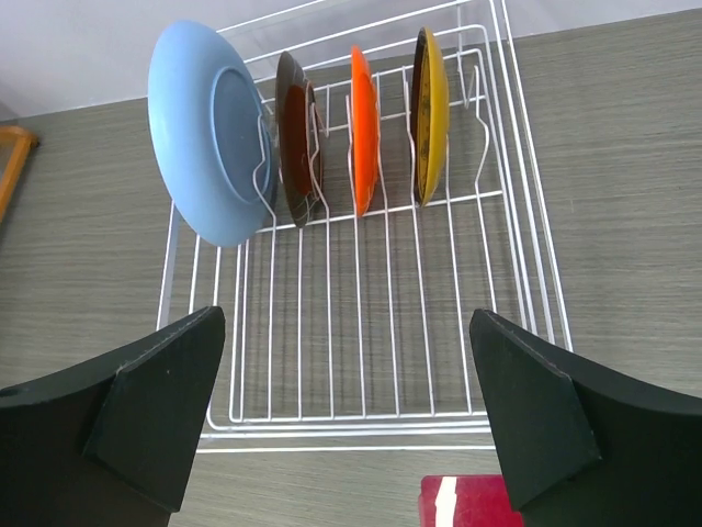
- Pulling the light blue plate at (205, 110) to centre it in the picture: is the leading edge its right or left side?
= right
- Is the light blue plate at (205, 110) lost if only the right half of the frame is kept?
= yes
